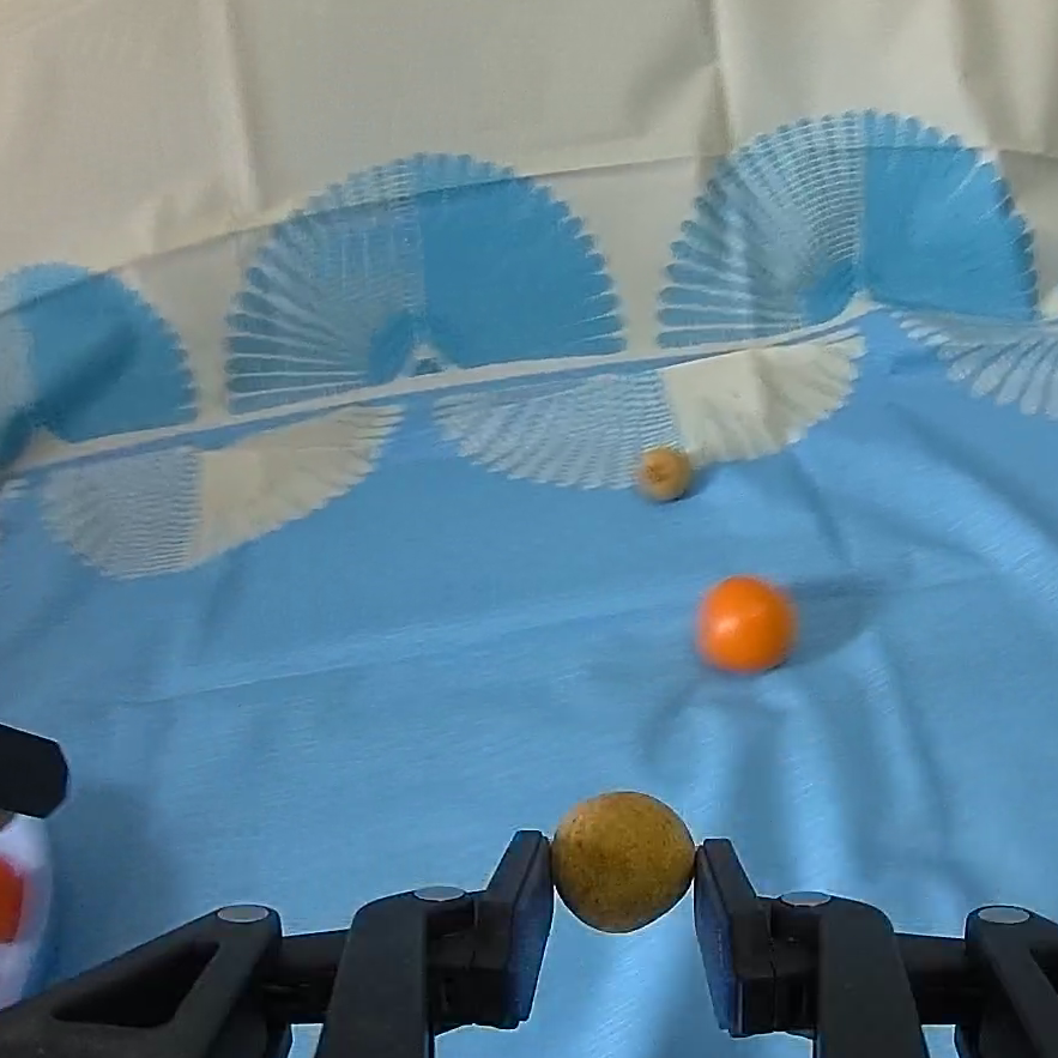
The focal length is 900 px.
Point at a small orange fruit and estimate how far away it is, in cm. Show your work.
Position in the image: (744, 626)
Endpoints: (696, 624), (797, 624)
Size in the image = 797 - 696 = 101 px
Actual size ≈ 3.9 cm
Depth = focal length · actual size / size in the image = 900 · 3.9 / 101 = 34.8 cm
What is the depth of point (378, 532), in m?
0.464
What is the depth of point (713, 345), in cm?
56.0
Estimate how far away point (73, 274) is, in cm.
50.4
